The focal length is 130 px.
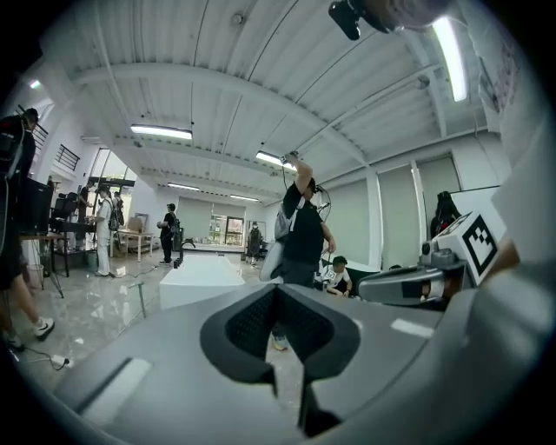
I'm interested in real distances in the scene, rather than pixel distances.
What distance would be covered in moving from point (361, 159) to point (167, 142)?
13.888ft

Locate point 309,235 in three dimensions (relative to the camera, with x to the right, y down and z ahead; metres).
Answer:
(0.273, 0.109, 1.066)

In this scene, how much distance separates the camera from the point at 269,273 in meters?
1.093

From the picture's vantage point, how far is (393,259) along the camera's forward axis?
81.24 inches

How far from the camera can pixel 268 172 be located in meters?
3.300

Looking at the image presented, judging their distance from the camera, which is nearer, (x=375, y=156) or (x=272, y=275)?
(x=272, y=275)

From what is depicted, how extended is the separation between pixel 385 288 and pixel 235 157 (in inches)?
135.61

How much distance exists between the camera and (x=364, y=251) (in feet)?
8.549

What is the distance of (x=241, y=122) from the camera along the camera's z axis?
1886 mm

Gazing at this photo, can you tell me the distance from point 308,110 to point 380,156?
1.726 metres

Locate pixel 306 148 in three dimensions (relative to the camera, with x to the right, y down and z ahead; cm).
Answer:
(61.1, -155.6, 247.4)

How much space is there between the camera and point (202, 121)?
5.803ft

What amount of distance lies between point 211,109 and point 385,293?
103.04 inches

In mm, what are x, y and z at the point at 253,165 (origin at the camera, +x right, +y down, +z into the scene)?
(-595, -1449, 3121)

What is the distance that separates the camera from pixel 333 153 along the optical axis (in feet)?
8.255

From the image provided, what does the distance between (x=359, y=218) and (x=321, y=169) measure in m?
1.594

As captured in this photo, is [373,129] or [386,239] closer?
[373,129]

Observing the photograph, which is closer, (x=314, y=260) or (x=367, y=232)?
(x=314, y=260)

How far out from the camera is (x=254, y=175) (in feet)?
12.711

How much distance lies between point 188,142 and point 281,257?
3.102 meters

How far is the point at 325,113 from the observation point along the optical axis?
157.6cm

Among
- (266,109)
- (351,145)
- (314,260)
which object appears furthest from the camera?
(351,145)

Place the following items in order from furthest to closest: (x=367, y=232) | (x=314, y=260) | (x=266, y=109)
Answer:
(x=367, y=232) → (x=266, y=109) → (x=314, y=260)
